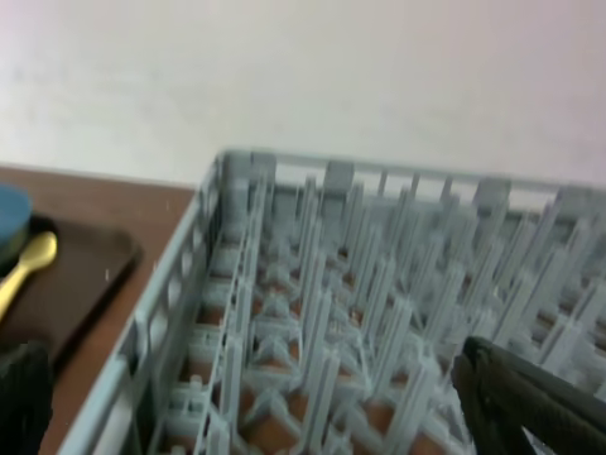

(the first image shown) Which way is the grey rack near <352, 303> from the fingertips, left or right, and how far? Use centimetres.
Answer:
Right: 10 centimetres
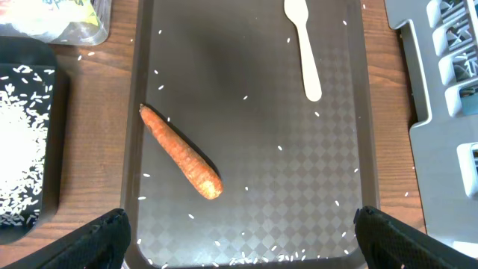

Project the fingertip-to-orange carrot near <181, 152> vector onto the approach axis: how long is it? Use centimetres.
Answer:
About 15 centimetres
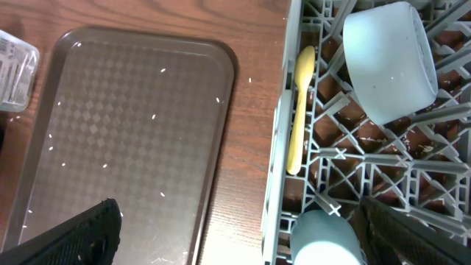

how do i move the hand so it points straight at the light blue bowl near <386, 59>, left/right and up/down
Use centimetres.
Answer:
Right: 13 centimetres, up: 4 centimetres
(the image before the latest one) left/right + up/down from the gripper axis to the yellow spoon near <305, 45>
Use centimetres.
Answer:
Right: 9 centimetres, up: 4 centimetres
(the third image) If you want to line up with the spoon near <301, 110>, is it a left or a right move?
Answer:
Right
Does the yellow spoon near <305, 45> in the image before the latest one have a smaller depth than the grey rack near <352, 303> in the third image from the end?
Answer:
Yep
